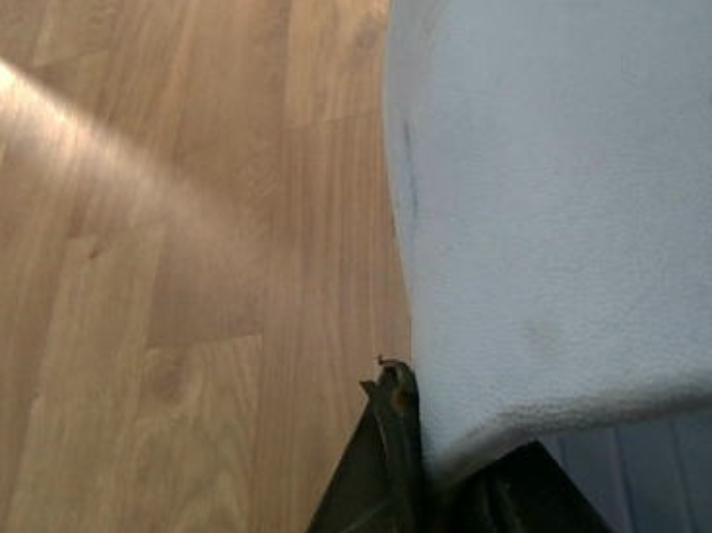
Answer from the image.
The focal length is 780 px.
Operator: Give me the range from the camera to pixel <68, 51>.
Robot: approx. 843 millimetres
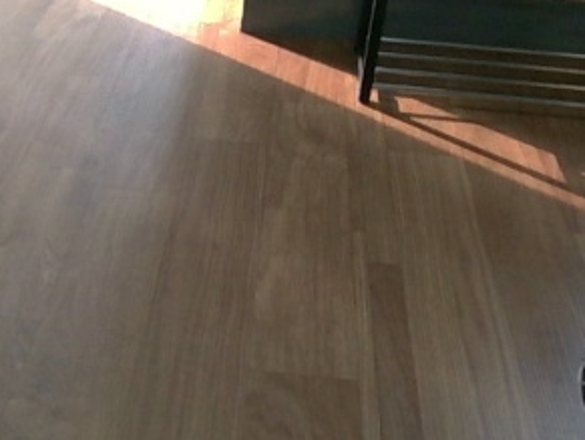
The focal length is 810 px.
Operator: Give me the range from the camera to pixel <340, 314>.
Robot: approx. 837 millimetres
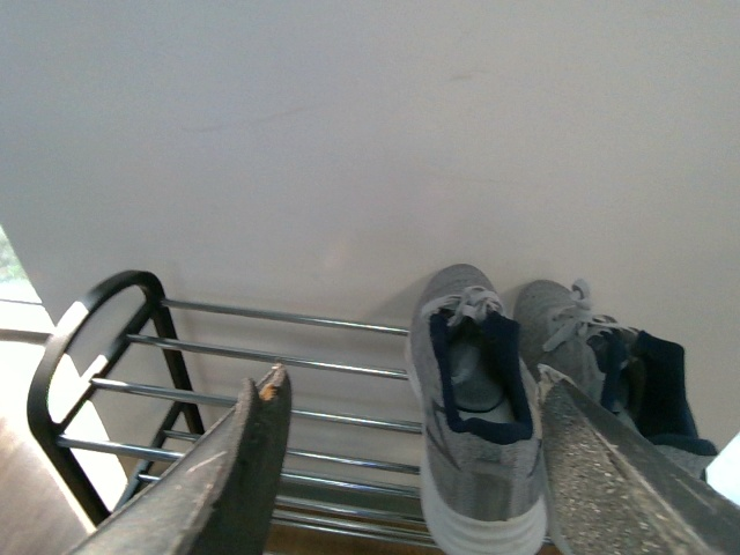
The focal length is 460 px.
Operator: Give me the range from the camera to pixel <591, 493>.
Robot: approx. 76 millimetres
